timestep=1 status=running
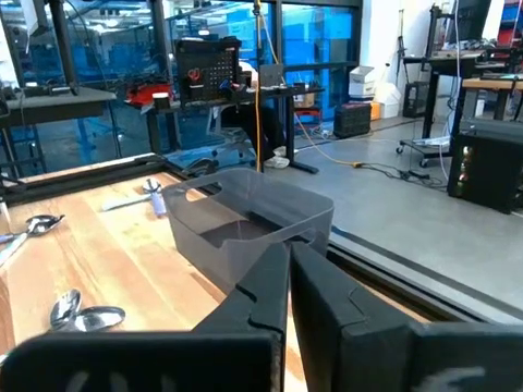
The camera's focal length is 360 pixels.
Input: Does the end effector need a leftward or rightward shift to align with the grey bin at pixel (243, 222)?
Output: left
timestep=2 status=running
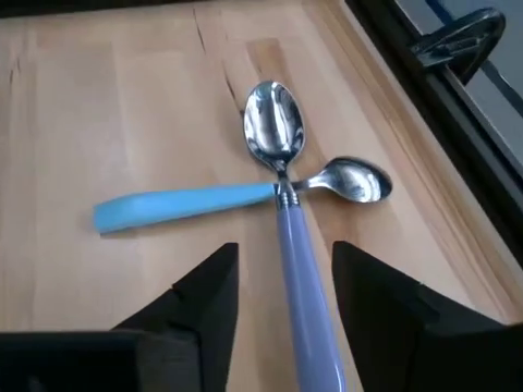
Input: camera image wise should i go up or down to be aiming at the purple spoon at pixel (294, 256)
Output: down
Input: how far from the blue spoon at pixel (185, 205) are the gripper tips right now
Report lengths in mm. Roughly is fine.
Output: 74 mm
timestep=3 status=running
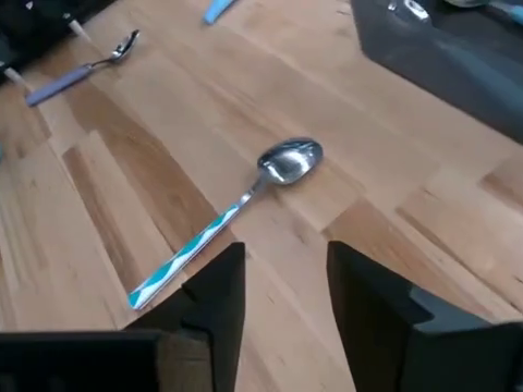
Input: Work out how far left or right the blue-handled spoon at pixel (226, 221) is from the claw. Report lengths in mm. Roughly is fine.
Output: left: 32 mm
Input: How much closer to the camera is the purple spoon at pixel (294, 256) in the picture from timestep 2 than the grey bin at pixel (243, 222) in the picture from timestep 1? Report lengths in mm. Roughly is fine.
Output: 358 mm
